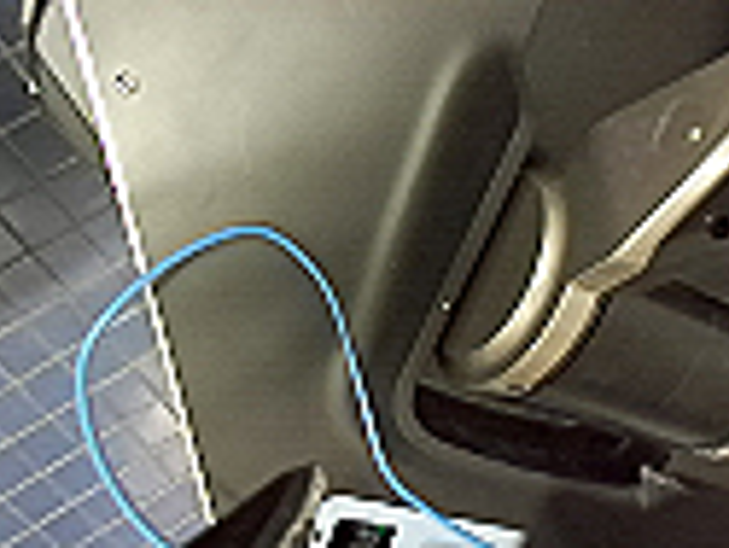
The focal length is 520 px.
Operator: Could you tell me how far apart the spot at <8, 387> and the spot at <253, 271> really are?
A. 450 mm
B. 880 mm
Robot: A.
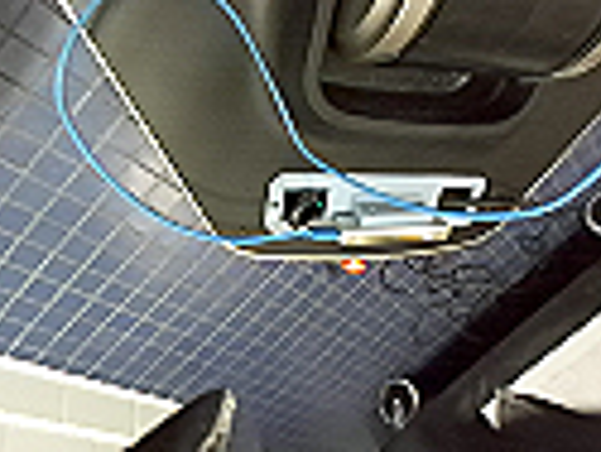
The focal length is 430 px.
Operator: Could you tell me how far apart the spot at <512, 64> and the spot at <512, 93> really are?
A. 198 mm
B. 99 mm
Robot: B.
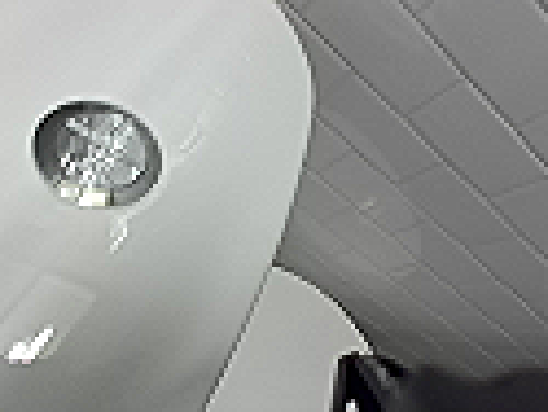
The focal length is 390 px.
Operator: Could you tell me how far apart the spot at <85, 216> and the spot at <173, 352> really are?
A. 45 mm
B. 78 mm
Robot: B.
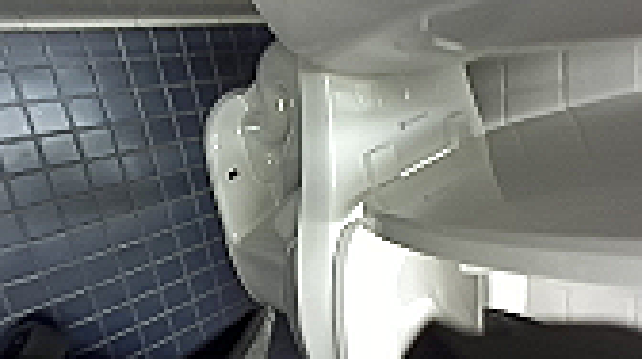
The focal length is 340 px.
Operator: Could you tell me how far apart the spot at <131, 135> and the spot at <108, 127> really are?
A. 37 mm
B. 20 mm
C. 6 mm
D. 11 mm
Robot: A.
